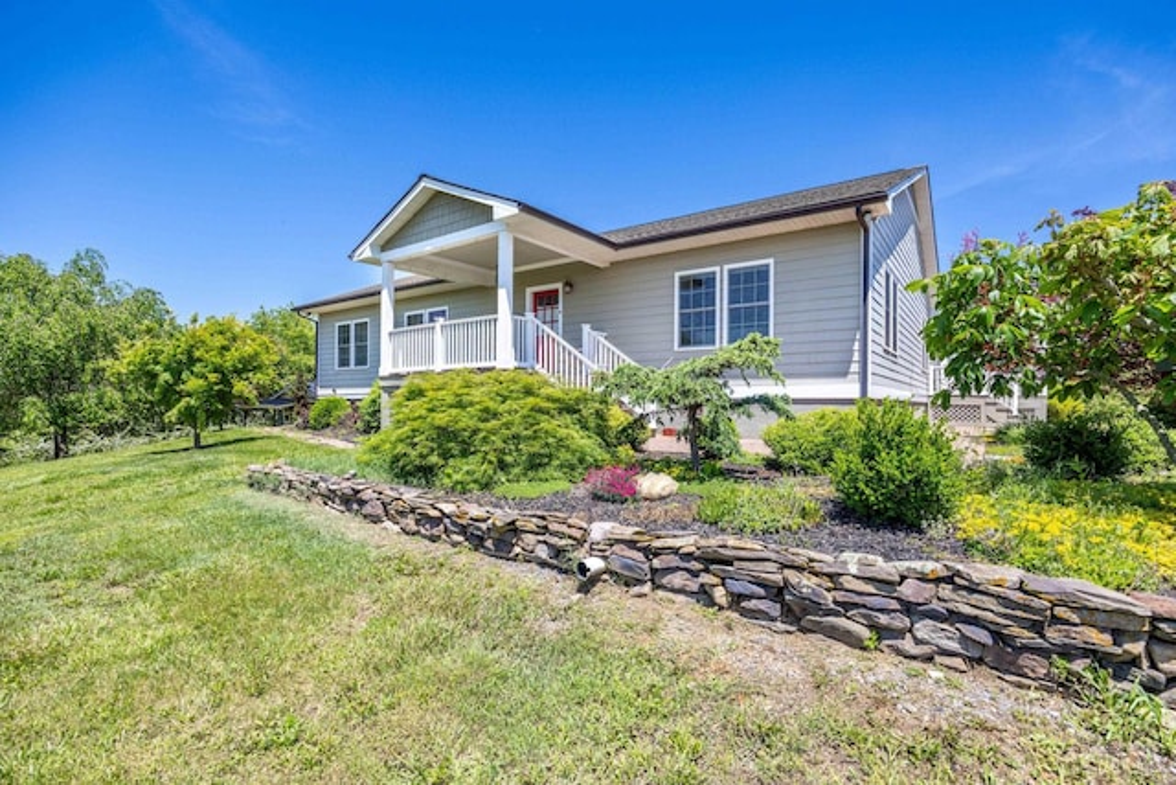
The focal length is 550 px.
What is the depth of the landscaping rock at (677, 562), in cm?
360.4
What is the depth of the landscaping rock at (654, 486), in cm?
501.6
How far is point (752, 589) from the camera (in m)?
3.30
